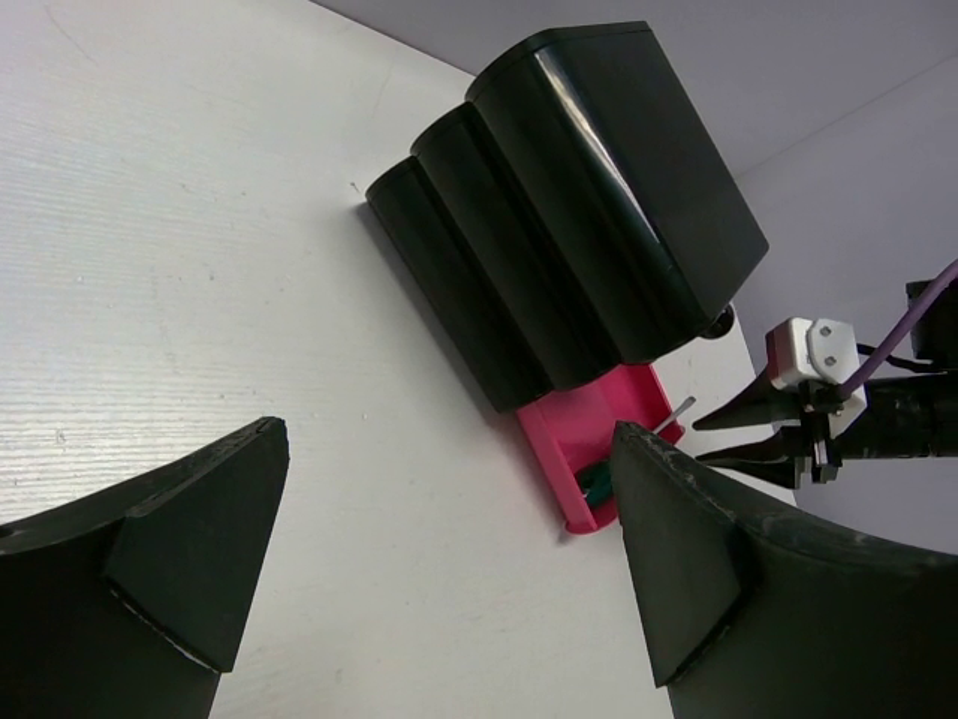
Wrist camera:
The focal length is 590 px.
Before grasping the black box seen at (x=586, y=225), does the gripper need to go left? No
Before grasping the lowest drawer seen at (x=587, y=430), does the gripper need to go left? No
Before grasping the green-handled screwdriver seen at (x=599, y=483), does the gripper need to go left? No
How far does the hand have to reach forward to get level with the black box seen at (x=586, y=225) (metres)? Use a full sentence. Counting only the direction the gripper points, the black box seen at (x=586, y=225) is ahead of the jaw tips by 0.186 m.
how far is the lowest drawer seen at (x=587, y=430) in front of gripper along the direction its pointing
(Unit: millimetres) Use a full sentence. The forward distance from the fingertips along the approach axis to the lowest drawer seen at (x=587, y=430) is 201 mm.
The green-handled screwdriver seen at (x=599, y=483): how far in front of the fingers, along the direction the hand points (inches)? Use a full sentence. Along the gripper's pointing direction, the green-handled screwdriver seen at (x=599, y=483) lies ahead of the fingertips by 5.6 in.
